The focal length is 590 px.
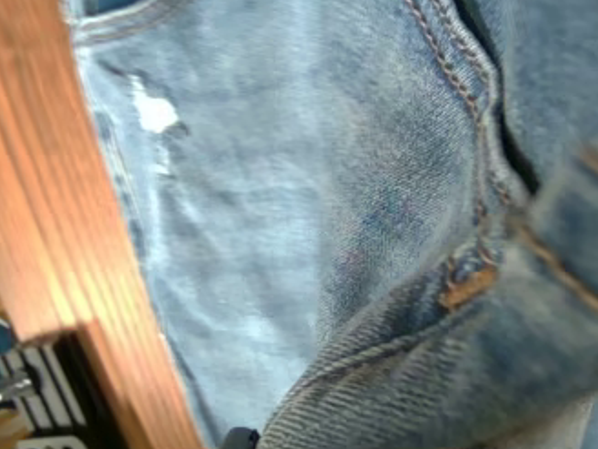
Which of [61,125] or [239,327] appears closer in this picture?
[239,327]

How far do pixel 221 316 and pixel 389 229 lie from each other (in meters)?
0.10

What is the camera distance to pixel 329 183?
0.757 ft

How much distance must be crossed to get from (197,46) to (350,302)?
0.389 feet

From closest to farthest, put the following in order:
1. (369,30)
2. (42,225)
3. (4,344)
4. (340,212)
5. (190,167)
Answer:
(369,30) < (340,212) < (190,167) < (42,225) < (4,344)

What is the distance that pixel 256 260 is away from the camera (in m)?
0.26

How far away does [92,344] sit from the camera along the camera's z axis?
337mm

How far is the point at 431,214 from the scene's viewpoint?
0.21m

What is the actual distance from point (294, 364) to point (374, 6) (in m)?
0.15

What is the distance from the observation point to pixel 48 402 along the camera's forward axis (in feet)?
1.12

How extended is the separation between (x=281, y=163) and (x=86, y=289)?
154 millimetres

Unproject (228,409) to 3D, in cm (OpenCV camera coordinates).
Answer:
(-3.6, 9.3, 29.3)

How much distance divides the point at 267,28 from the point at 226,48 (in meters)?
0.02

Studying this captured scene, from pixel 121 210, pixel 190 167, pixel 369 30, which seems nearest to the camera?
pixel 369 30

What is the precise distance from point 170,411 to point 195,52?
0.638 feet

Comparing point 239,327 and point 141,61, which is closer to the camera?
point 141,61

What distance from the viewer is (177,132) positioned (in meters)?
0.26

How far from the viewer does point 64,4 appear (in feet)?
0.89

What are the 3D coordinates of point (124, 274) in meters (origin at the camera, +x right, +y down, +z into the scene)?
(-0.092, 0.027, 0.308)

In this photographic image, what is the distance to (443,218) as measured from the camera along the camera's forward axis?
0.672ft

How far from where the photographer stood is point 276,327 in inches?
10.36

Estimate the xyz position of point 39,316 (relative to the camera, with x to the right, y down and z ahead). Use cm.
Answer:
(-16.0, 5.7, 35.4)
